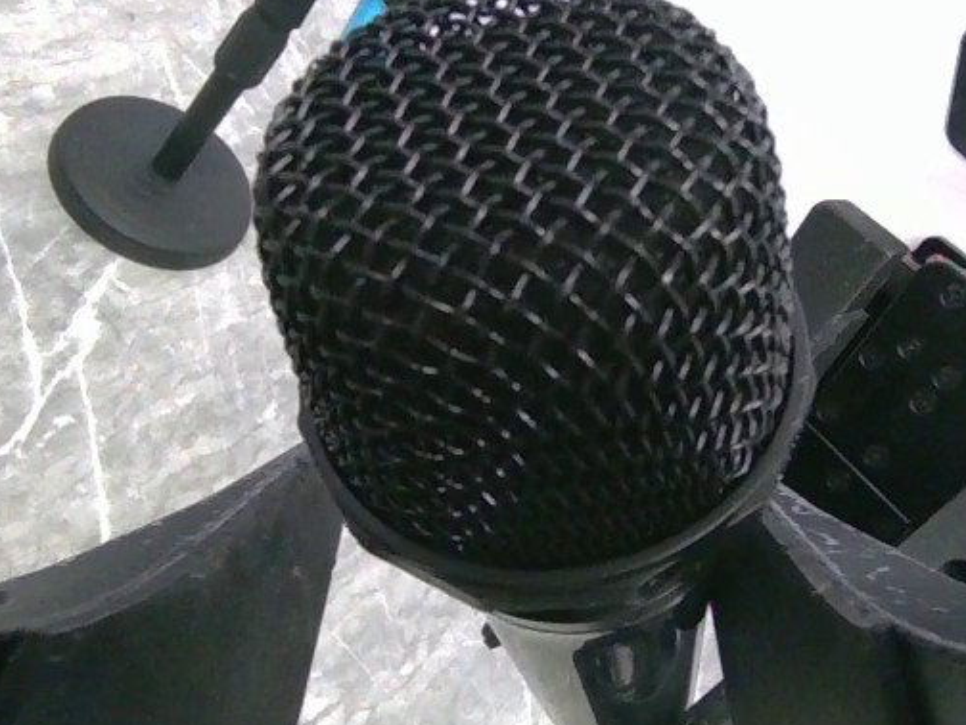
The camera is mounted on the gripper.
Input: In the photo, does the small black tripod stand at column 146, row 175 appear to the left of the hand?
Output: Yes
Input: Tell me the along-axis distance from the gripper's tips to the small black tripod stand at column 146, row 175.
Output: 28.7 cm
